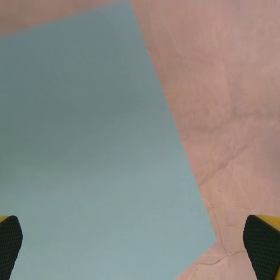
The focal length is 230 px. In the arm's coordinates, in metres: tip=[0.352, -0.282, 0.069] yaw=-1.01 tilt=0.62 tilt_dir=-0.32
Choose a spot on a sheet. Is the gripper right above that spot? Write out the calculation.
Sheet: pixel (63, 152)
Spot straight below the gripper: (90, 195)
Gap right in the picture ≈ -0.015 m
Gap up in the picture ≈ 0.027 m
Picture right, in the arm's axes = (cos(yaw), sin(yaw)) = (cos(-1.01), sin(-1.01)) = (0.532, -0.847)
Picture up, in the arm's axes = (-sin(yaw), cos(yaw)) = (0.847, 0.532)
Move = gap right × picture right + gap up × picture up = -0.015 × (0.532, -0.847) + 0.027 × (0.847, 0.532) = (0.015, 0.027) m
Goal = tip + move = (0.352, -0.282) + (0.015, 0.027) = (0.367, -0.255) m
Length of the move = √(0.015² + 0.027²) = 0.031 m
Lined up (within 0.02 m)? 0.031 ≥ 0.02, so no
